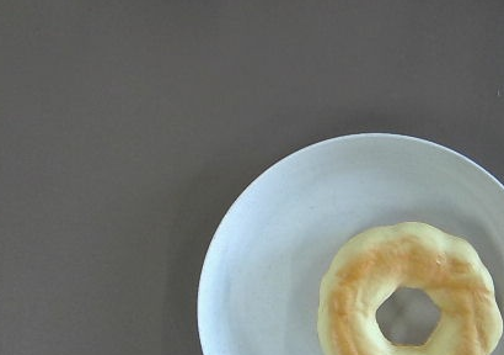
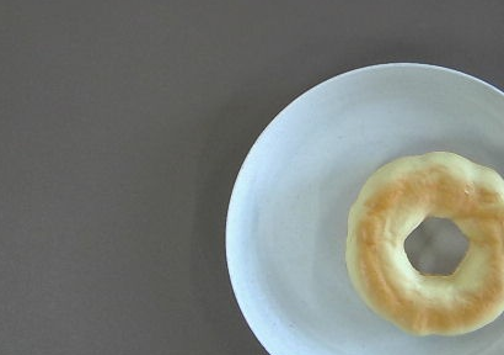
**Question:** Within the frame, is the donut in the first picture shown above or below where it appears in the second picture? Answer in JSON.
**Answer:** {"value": "below"}

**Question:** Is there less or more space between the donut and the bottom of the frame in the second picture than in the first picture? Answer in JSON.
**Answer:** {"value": "more"}

